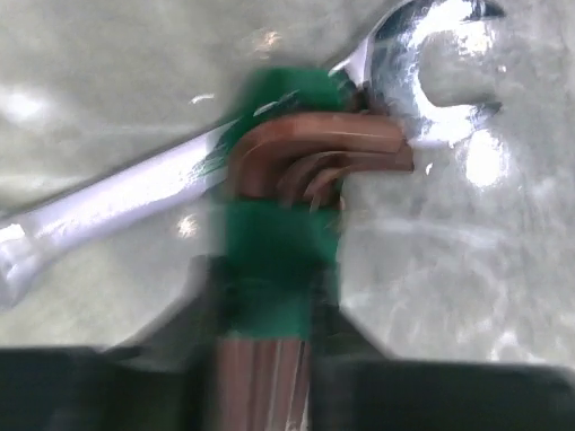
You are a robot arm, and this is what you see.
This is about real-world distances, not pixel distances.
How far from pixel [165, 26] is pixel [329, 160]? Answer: I get 6.3 centimetres.
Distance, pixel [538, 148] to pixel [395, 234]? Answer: Approximately 5.3 centimetres.
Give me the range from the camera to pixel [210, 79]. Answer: Looks like 13.8 centimetres.
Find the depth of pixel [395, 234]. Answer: The camera is 15.6 centimetres from pixel [395, 234].
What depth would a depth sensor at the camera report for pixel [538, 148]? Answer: Close to 13.8 centimetres.
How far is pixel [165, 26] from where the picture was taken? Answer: Somewhere near 13.2 centimetres.
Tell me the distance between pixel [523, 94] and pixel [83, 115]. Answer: Around 13.9 centimetres.
